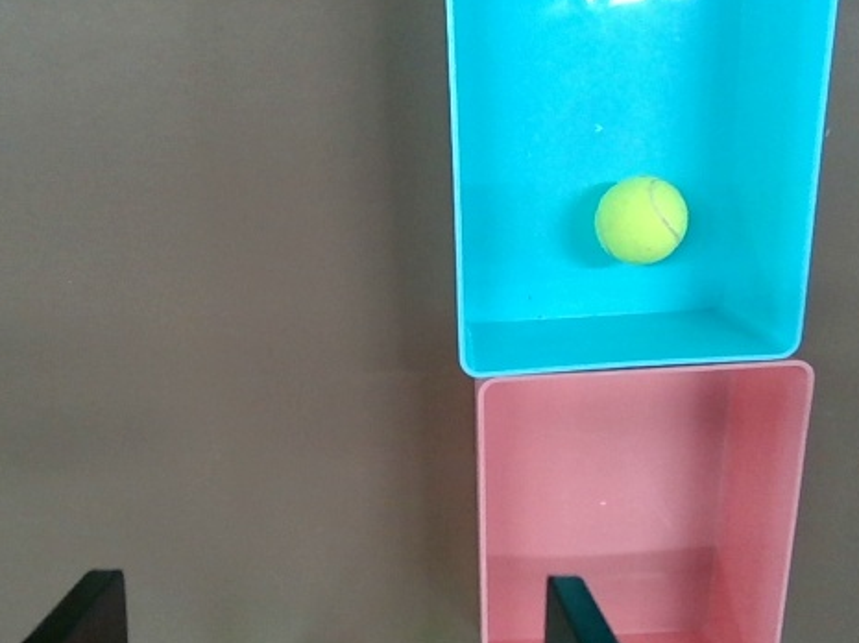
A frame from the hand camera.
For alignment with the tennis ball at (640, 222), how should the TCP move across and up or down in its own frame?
right 195 mm, up 97 mm
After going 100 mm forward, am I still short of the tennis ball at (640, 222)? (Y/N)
Y
